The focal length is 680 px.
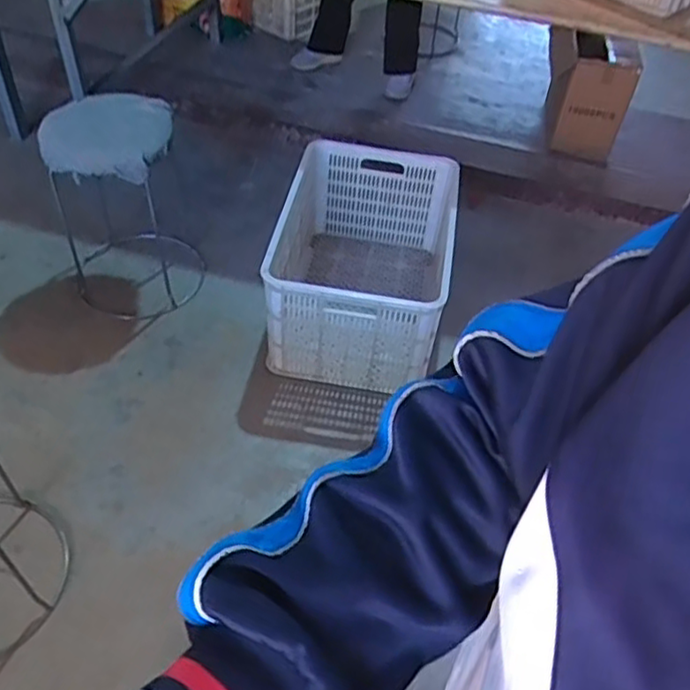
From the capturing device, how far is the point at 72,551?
4.322ft

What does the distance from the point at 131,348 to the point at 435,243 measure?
89.3cm

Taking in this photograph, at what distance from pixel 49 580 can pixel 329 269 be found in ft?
3.52

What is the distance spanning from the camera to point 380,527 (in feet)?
1.01

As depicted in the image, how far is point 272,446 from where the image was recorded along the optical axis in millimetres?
1512

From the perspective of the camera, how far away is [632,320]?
9.45 inches

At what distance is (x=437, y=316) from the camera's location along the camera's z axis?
1.47 metres

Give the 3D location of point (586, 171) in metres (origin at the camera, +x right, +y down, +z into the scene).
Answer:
(0.795, -0.571, 2.223)

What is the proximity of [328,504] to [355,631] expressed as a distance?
5.8 centimetres

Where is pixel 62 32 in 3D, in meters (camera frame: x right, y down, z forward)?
(-0.807, -0.892, 1.955)

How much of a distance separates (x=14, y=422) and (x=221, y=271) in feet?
2.22

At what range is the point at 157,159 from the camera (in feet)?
5.03

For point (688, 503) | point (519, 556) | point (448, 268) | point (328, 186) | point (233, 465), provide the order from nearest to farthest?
point (688, 503), point (519, 556), point (233, 465), point (448, 268), point (328, 186)

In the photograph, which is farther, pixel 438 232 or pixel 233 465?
pixel 438 232

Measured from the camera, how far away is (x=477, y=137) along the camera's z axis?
2.54 metres

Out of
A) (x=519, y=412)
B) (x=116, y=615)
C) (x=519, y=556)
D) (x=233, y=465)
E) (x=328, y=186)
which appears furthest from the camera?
(x=328, y=186)

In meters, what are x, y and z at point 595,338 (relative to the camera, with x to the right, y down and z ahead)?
(0.097, -0.003, 0.261)

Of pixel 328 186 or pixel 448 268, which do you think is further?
pixel 328 186

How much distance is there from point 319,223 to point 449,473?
1.70 metres

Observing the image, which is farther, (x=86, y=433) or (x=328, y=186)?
(x=328, y=186)

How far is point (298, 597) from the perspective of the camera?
27.9 centimetres

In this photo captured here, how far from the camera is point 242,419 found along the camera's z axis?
1.55 meters

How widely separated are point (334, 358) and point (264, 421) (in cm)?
23.0
